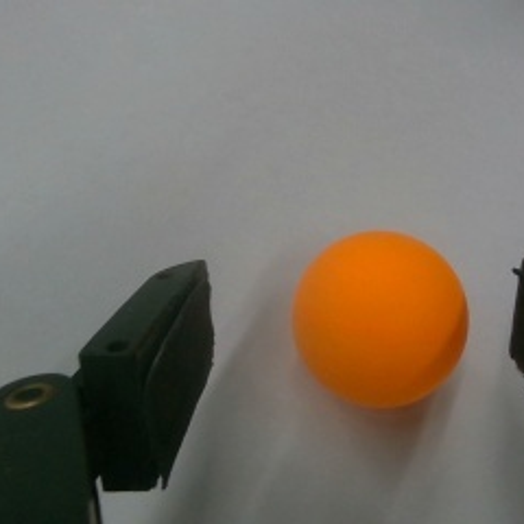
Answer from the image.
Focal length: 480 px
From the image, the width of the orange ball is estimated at 3.8 centimetres.
